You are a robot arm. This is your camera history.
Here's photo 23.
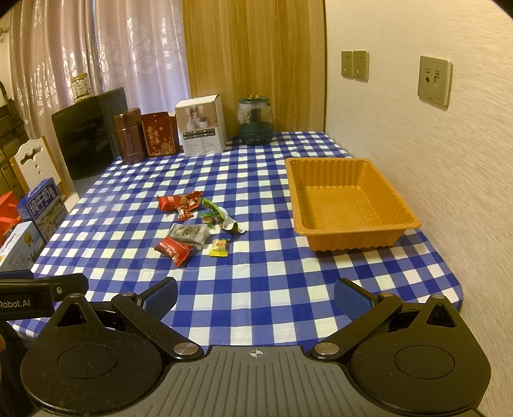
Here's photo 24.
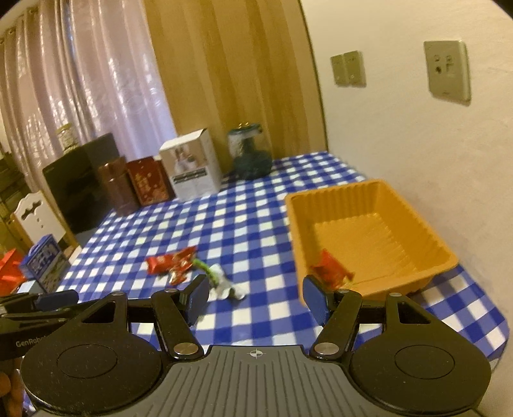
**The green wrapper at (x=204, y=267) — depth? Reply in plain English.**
384 mm, roughly.

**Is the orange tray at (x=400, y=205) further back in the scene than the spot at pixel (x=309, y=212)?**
No.

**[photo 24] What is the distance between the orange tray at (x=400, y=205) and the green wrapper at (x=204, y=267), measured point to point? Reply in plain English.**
My estimate is 348 mm.

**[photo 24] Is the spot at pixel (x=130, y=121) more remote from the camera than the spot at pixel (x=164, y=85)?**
Yes.

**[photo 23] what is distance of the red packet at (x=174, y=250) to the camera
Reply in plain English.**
378 mm, roughly.

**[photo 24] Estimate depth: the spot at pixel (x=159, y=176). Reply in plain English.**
Looks like 702 mm.

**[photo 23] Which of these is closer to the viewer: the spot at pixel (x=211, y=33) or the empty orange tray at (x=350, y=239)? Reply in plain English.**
Looks like the empty orange tray at (x=350, y=239).

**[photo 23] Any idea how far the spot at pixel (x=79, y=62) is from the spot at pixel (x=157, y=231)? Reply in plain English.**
approx 1739 mm

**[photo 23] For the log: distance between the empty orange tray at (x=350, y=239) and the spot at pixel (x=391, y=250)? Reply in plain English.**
It comes to 96 mm.

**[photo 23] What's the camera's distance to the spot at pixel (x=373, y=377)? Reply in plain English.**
Roughly 43 mm.

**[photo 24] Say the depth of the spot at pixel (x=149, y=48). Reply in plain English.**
It's 1148 mm away.

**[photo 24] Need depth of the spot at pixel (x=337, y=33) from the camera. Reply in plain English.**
The camera is 446 mm from the spot at pixel (x=337, y=33).

